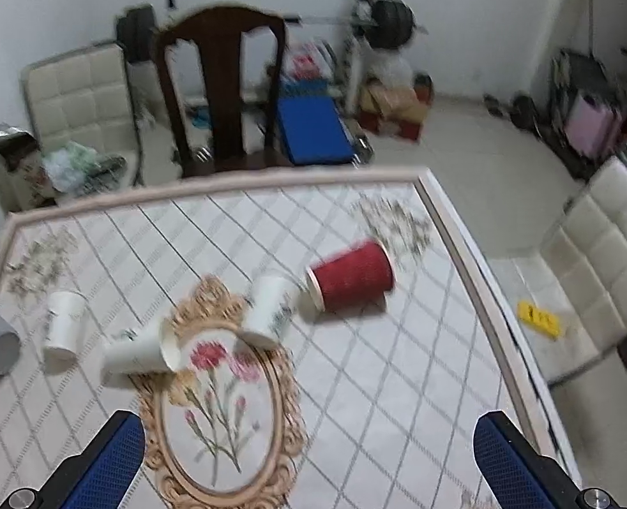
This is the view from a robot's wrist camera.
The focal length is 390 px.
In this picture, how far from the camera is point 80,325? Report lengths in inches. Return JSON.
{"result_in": 19.6}

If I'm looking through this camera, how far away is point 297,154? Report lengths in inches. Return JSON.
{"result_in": 66.0}

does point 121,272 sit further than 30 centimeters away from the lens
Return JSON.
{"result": true}

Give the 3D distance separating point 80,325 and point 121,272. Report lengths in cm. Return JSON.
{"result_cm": 12.6}

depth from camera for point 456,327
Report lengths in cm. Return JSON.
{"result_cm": 57.7}

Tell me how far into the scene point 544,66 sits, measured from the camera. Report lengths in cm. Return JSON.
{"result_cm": 247.8}

